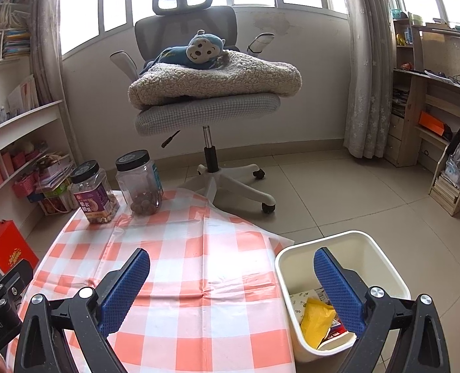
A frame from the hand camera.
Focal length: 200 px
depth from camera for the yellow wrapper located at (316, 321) Close to 32 cm.
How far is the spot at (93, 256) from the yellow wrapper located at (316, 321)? Best guess: 53 cm.
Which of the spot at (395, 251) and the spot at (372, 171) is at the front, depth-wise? I'd say the spot at (395, 251).
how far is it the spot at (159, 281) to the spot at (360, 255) Close to 43 cm.
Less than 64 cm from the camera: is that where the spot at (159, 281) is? yes
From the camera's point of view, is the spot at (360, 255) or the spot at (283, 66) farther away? The more distant is the spot at (283, 66).
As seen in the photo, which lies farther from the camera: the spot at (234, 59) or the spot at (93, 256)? I'd go with the spot at (234, 59).
